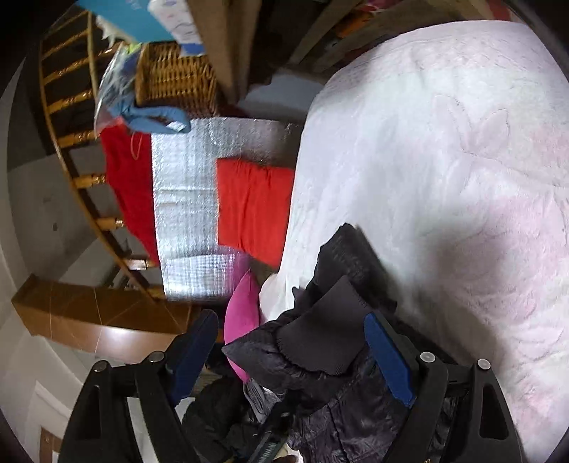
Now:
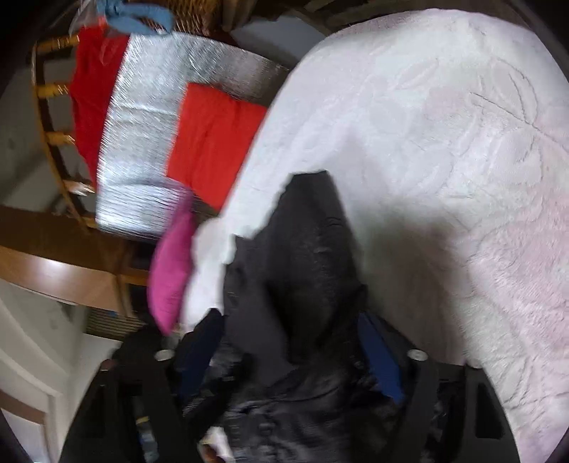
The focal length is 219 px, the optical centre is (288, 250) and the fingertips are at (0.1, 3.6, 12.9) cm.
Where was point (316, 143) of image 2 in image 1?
[336, 205]
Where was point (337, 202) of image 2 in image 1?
[364, 247]
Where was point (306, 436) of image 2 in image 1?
[362, 430]
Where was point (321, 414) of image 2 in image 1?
[369, 406]
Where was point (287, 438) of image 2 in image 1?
[350, 438]
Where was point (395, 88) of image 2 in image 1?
[376, 149]
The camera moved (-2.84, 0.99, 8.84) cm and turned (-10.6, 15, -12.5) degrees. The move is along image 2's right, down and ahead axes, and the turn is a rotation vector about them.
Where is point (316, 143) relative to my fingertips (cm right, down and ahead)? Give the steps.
Same point in image 1: (336, 205)
Lens distortion: too large to triangulate
Depth ≈ 27.0 cm
Right of the camera ≈ 3.9 cm
Down from the camera ≈ -14.6 cm
Offset = (right, down, depth) - fingertips = (3.9, -14.6, 27.0) - (0.1, 3.6, 12.9) = (3.8, -18.2, 14.1) cm
Is that point where the fingertips would close? no
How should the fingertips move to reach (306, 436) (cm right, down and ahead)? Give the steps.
Same point in image 1: (362, 430)
Lens distortion: too large to triangulate
Depth ≈ 15.7 cm
Right of the camera ≈ 1.8 cm
Down from the camera ≈ 18.2 cm
Offset = (right, down, depth) - fingertips = (1.8, 18.2, 15.7) - (0.1, 3.6, 12.9) = (1.7, 14.6, 2.8) cm
Is that point where the fingertips would close? no
